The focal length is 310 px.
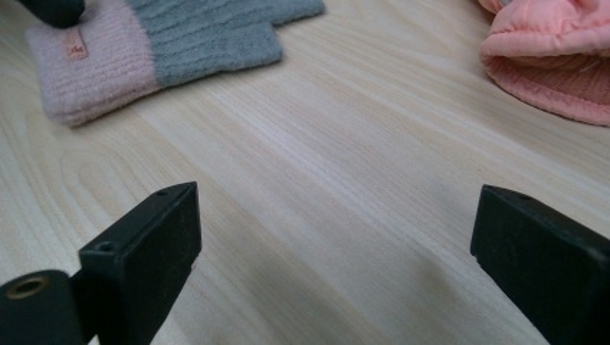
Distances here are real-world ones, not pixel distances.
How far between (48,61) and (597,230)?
0.841 ft

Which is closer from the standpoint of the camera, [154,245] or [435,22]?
[154,245]

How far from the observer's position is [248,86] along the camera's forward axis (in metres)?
0.163

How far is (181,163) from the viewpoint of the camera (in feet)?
0.466

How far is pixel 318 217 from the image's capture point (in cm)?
12.6

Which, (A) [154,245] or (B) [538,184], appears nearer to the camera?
(A) [154,245]

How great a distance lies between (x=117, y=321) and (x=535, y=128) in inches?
6.63

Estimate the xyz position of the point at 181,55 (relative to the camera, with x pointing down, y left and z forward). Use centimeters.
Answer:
(-6.2, 6.5, 16.4)

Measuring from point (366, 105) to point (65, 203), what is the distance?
0.469 feet

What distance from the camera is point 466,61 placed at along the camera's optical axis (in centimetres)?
16.3

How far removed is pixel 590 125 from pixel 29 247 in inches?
9.69

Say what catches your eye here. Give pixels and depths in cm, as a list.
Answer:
- knit glove (166, 43): 16.7 cm

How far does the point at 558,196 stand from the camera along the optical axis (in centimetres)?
12.4

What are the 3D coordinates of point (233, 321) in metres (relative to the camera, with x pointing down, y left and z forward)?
(0.052, 0.025, 0.109)

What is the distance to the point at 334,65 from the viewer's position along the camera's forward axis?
0.166 meters

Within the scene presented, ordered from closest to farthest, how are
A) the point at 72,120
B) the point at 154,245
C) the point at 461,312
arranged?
the point at 154,245
the point at 461,312
the point at 72,120

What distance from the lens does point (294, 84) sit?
162 millimetres

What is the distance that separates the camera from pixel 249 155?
0.142 meters
